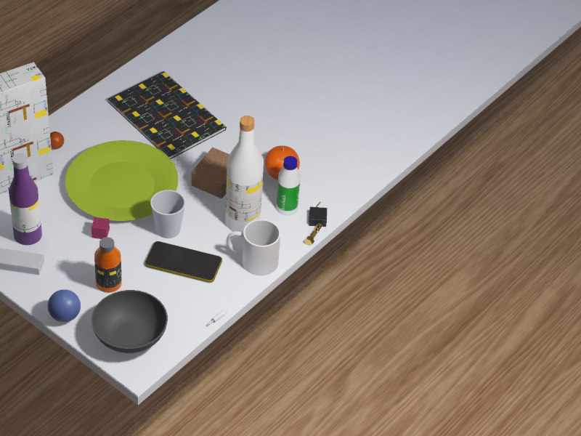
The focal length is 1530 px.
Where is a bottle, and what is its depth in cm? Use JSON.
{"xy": [244, 179], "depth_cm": 319.1}
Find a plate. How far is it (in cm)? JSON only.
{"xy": [119, 179], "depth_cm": 340.0}
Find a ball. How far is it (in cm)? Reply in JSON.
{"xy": [57, 140], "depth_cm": 343.2}
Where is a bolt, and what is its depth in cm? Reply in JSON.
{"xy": [312, 235], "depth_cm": 330.2}
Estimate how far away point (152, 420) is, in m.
3.70
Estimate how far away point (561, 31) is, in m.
3.84
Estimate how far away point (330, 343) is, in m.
3.89
